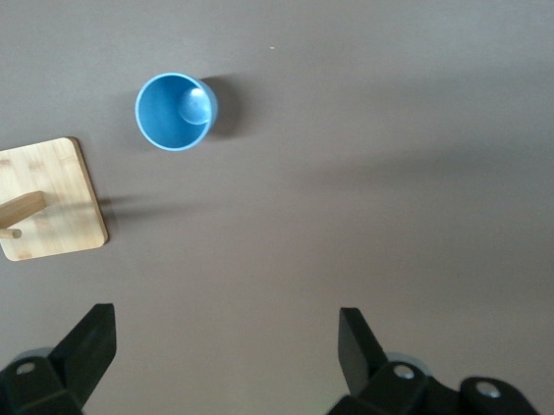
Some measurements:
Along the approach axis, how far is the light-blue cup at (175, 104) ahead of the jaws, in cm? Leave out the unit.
32.7
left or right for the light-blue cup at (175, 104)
left
